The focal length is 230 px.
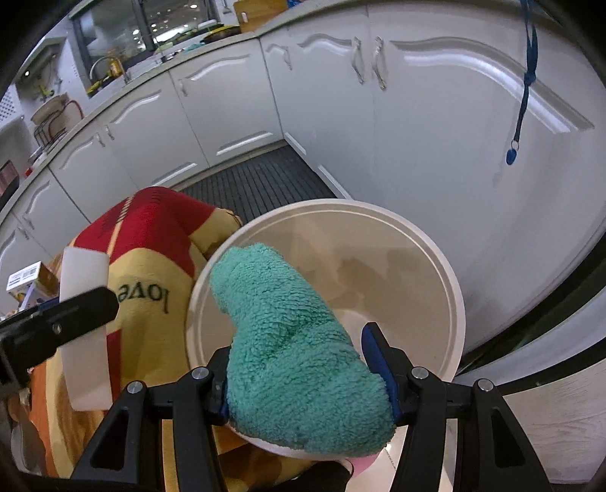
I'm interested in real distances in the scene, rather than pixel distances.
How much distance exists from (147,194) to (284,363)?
30.4 cm

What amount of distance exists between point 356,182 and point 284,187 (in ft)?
1.580

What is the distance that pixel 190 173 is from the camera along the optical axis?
1178 millimetres

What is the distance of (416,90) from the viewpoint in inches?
9.89

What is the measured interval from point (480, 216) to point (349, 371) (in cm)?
32.5

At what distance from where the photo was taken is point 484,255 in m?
0.279

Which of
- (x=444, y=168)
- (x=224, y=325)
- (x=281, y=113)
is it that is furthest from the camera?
(x=281, y=113)

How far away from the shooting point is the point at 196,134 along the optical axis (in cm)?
101.5

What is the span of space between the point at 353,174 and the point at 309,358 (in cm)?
65.3

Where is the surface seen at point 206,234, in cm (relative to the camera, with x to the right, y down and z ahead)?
(-15.7, -5.5, 34.8)

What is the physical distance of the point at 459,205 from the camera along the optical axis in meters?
0.296

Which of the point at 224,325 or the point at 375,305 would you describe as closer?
the point at 224,325

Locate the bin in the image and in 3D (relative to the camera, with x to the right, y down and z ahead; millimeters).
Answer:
(451, 276), at (138, 7, 189)

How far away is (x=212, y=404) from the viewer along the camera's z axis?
6.5cm

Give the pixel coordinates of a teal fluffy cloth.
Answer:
(292,341)

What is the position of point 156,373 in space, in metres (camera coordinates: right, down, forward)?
(-0.107, 0.076, 0.132)

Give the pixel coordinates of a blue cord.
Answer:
(528, 76)

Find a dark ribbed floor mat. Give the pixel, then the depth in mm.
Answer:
(258, 182), 1097 mm

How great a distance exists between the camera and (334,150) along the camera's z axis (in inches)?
26.72

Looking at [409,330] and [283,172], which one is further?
[283,172]

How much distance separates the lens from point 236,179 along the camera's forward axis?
1153mm
